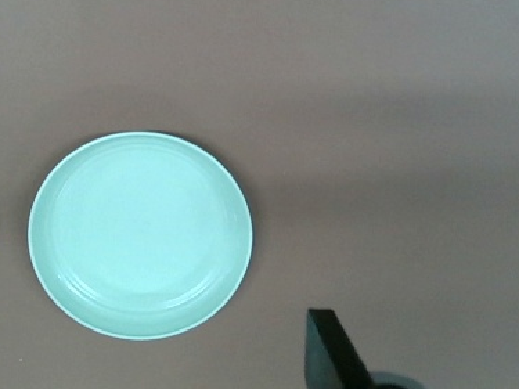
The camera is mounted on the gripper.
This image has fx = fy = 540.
Width across the blue plate, please. Reply in plain English.
Close to 7.8 inches.
